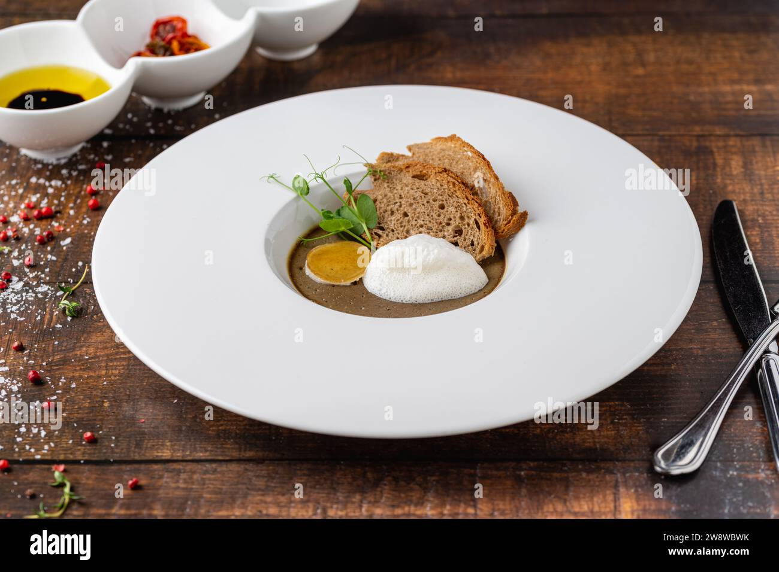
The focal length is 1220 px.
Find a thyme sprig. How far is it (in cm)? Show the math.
Location: (62, 499)
Opposite edges: (44, 517), (69, 481)
Span in pixels = sqrt((69 - 44)^2 + (517 - 481)^2) = 44 px
True span: about 1.9 cm
Depth = focal length * true span / span in pixels = 1220 * 1.9 / 44 = 52.7 cm
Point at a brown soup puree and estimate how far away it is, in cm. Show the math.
Location: (371, 301)
Opposite edges: (293, 282), (494, 289)
Span in pixels = sqrt((494 - 293)^2 + (289 - 282)^2) = 201 px
True span: about 9.8 cm
Depth = focal length * true span / span in pixels = 1220 * 9.8 / 201 = 59.5 cm
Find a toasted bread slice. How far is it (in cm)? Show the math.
Location: (471, 176)
Opposite edges: (413, 144), (526, 220)
Span in pixels = sqrt((526 - 413)^2 + (220 - 144)^2) = 136 px
True span: about 7.0 cm
Depth = focal length * true span / span in pixels = 1220 * 7.0 / 136 = 62.8 cm
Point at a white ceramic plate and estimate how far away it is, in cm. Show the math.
Location: (415, 365)
Opposite edges: (93, 272), (700, 268)
Span in pixels = sqrt((700 - 93)^2 + (272 - 268)^2) = 607 px
True span: about 27.9 cm
Depth = focal length * true span / span in pixels = 1220 * 27.9 / 607 = 56.1 cm
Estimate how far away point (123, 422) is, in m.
0.545
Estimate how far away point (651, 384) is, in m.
0.559
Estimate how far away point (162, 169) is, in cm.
62.5
